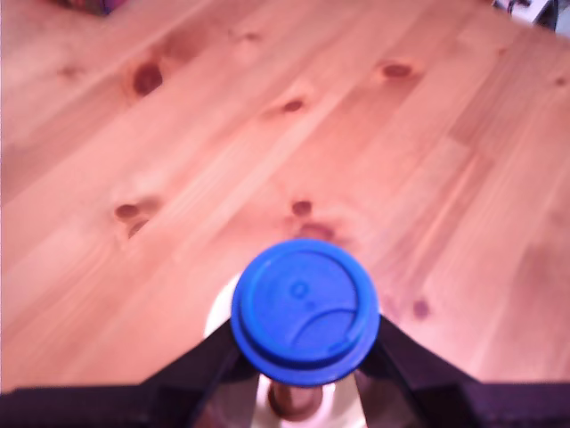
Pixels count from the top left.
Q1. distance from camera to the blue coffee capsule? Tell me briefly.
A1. The range from the camera to the blue coffee capsule is 10 cm.

